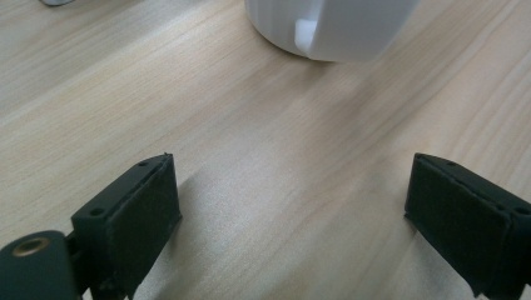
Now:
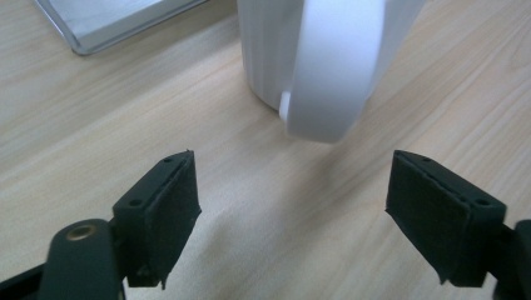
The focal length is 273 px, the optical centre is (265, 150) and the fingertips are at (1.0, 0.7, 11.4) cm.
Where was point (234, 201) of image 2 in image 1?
[247, 156]
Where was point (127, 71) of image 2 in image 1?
[107, 21]
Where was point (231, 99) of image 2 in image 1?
[233, 44]
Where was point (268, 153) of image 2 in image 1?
[282, 99]
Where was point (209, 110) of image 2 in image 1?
[208, 57]
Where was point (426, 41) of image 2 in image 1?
out of view
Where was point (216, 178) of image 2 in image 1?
[222, 130]
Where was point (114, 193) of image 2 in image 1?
[100, 156]
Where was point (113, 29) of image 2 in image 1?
out of view
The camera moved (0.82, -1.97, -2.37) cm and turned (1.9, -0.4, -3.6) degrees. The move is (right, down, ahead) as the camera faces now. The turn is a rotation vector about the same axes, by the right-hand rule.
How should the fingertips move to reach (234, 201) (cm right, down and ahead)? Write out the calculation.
Same point in image 1: (247, 156)
Lens distortion: small
Without the rotation = (247, 156) rotated by (-1.9, 0.4, 3.6) degrees = (248, 164)
Shift in y = 164 - 201 = -37 px
Pixels from centre = 164 - 150 = 14 px
Depth = (focal length · move down - pixels from centre · move ahead) / shift = (273 · (-1.97) - 14 · (-2.37)) / (-37) = (-537.81 - (-33.18)) / (-37) = -504.63 / (-37) = 13.6 cm
Right of the camera = (x - centre x) · depth / focal length = (234 - 265) · 13.6 / 273 = -1.5 cm
Down from the camera = (y - centre y) · depth / focal length = (201 - 150) · 13.6 / 273 = 2.5 cm
Offset = (right, down, depth) - fingertips = (-1.5, 2.5, 13.6) - (1.0, 0.7, 11.4) = (-2.5, 1.8, 2.2) cm
Is that point where the fingertips would close? no
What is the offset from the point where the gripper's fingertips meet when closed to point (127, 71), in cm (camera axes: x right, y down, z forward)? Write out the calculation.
Same point in image 1: (107, 21)
Lens distortion: small
Without the rotation = (107, 21) rotated by (-1.9, 0.4, 3.6) degrees = (120, 23)
Shift in y = 23 - 71 = -48 px
Pixels from centre = 23 - 150 = -127 px
Depth = (focal length · move down - pixels from centre · move ahead) / shift = (273 · (-1.97) - (-127) · (-2.37)) / (-48) = (-537.81 - 300.99) / (-48) = -838.8 / (-48) = 17.5 cm
Right of the camera ≈ -9.0 cm
Down from the camera ≈ -5.1 cm
Offset = (right, down, depth) - fingertips = (-9.0, -5.1, 17.5) - (1.0, 0.7, 11.4) = (-10.0, -5.8, 6.1) cm
Is that point where the fingertips would close? no
